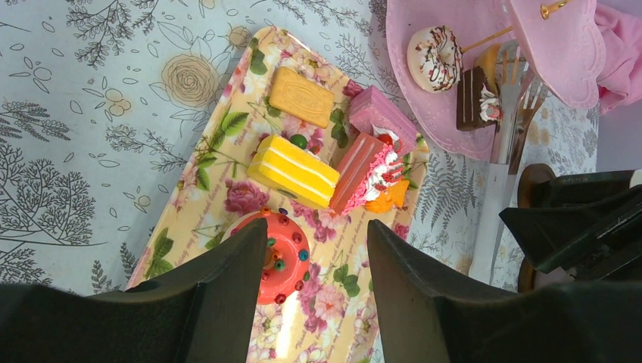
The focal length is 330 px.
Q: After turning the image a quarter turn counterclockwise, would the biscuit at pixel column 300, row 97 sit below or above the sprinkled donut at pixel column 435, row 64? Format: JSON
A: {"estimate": "below"}
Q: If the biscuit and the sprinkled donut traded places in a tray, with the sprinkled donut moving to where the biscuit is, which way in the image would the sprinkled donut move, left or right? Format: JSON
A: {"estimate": "left"}
